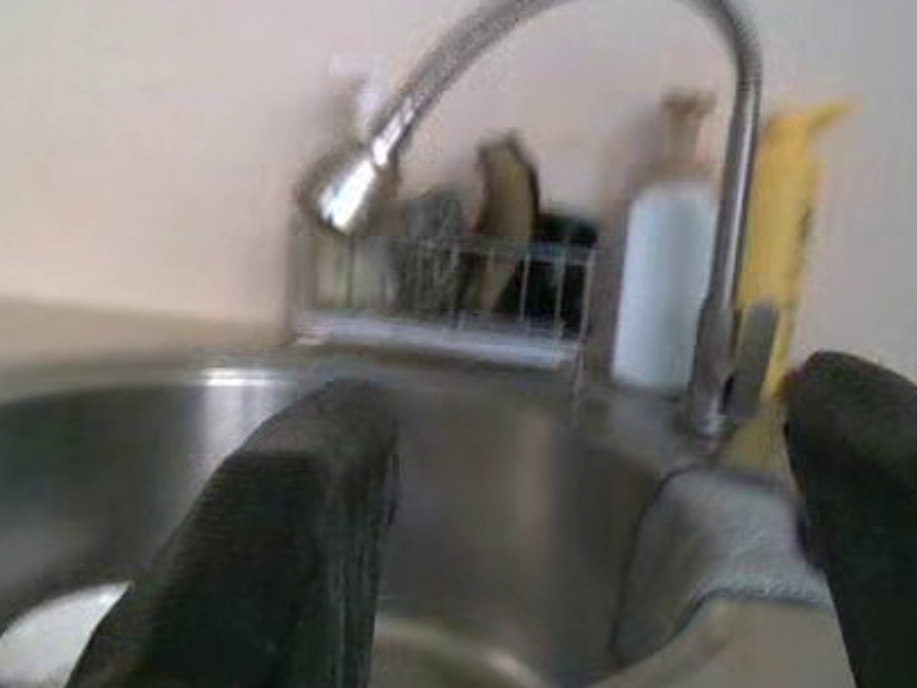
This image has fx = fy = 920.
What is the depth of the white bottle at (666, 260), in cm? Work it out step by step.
True size ≈ 18.9 cm
Edge pixels: (650, 389), (688, 94)
Apparent size = √((688 - 650)² + (389 - 94)²) = 297 px
Depth = focal length × true size / apparent size = 920 × 18.9 / 297 = 58.5 cm
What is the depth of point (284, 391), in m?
0.561
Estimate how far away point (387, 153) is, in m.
0.429
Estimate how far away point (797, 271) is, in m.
0.566
